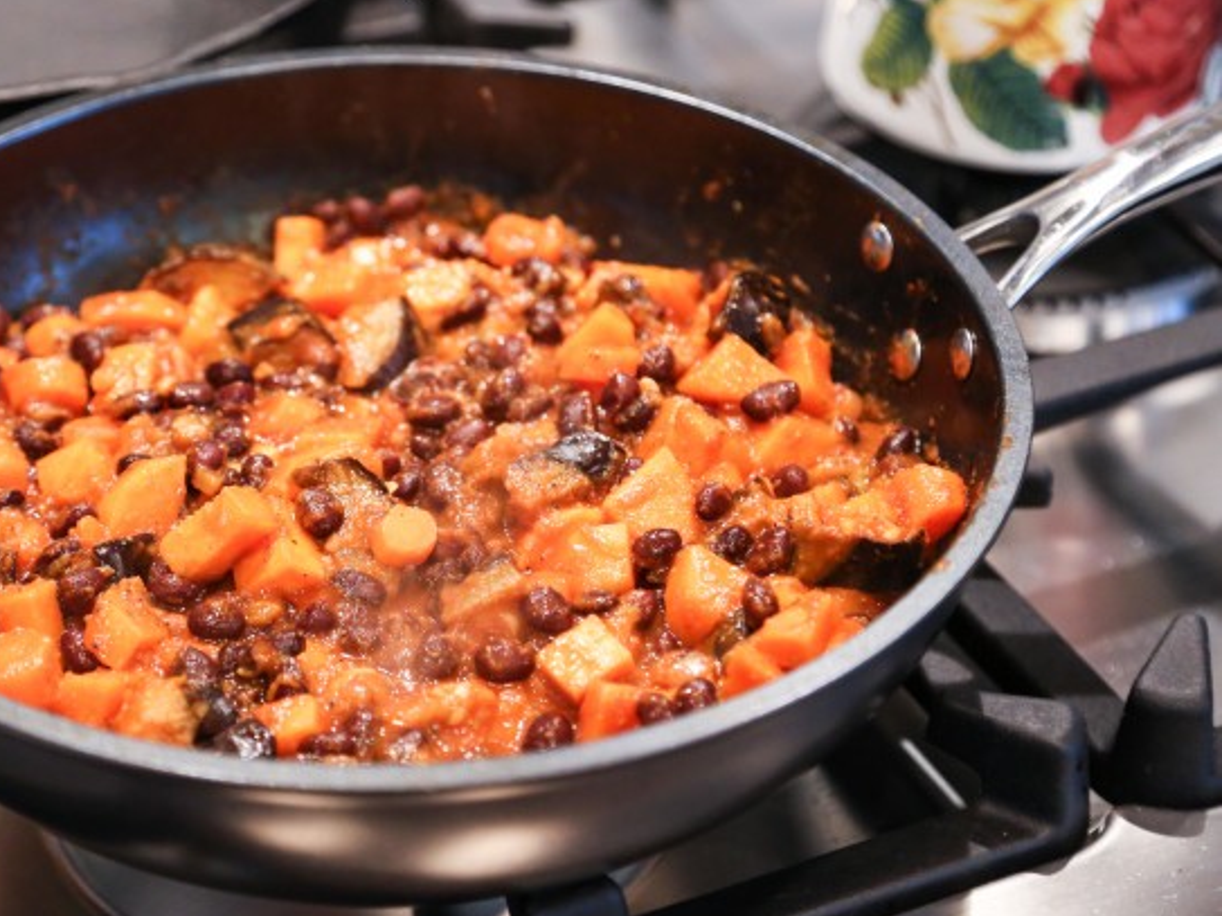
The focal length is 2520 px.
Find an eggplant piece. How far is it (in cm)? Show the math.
Location: (214, 273)
Edges: (149, 273), (280, 280)
Apparent span = √((280 - 149)² + (280 - 273)²) = 131 px
Real span ≈ 3.5 cm
Distance = focal length · real span / apparent span = 2520 · 3.5 / 131 = 67.3 cm
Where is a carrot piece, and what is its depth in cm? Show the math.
Location: (219, 534)
Edges: (167, 566), (268, 503)
Apparent span = √((268 - 167)² + (566 - 503)²) = 119 px
Real span ≈ 2.7 cm
Distance = focal length · real span / apparent span = 2520 · 2.7 / 119 = 57.2 cm
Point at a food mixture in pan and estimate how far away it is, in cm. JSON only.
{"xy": [379, 494], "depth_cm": 58.4}
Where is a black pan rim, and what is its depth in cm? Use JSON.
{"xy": [365, 777], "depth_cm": 45.4}
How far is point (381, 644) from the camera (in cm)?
55.9
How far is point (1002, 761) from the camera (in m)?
0.54
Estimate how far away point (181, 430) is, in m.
0.61
